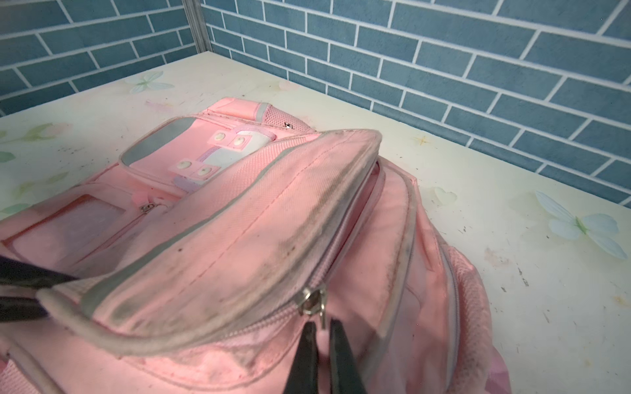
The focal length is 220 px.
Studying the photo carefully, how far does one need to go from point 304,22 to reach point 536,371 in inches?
25.34

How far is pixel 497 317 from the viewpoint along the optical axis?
9.20 inches

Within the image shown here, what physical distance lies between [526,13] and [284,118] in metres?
0.366

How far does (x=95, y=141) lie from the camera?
375 mm

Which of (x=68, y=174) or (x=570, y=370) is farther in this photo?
(x=68, y=174)

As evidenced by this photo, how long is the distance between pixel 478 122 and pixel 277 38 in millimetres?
488

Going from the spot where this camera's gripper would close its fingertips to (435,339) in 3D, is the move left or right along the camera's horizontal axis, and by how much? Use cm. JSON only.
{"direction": "right", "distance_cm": 7.7}

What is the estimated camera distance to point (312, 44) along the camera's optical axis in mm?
509

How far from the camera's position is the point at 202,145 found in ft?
0.970

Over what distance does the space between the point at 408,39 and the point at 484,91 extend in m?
0.158

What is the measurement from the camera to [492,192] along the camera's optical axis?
1.150 feet

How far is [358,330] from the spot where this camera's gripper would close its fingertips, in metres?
0.022

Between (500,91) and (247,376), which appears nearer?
(247,376)

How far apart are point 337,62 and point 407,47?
155 millimetres

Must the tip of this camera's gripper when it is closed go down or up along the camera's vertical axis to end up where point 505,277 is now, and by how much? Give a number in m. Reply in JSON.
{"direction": "down", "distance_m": 0.028}

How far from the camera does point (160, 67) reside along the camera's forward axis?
0.566 m

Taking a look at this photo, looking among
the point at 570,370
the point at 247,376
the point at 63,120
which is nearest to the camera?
the point at 247,376

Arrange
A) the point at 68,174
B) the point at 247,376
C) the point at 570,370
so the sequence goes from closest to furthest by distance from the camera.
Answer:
1. the point at 247,376
2. the point at 570,370
3. the point at 68,174

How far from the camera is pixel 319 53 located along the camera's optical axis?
0.513 metres

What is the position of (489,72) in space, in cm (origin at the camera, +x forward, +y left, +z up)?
(36.8, -28.0, 20.8)

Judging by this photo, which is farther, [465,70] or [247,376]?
[465,70]

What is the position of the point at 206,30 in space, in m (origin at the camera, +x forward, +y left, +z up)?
(0.662, 0.342, 0.493)

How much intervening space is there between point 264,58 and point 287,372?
0.695m

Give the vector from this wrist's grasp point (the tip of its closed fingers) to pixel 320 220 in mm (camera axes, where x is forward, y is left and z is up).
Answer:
(22, -1, 43)

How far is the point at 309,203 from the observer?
4.97 inches

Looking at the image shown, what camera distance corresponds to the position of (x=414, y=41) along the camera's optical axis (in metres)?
0.400

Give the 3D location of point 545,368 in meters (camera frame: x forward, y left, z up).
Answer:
(0.208, -0.211, -0.143)
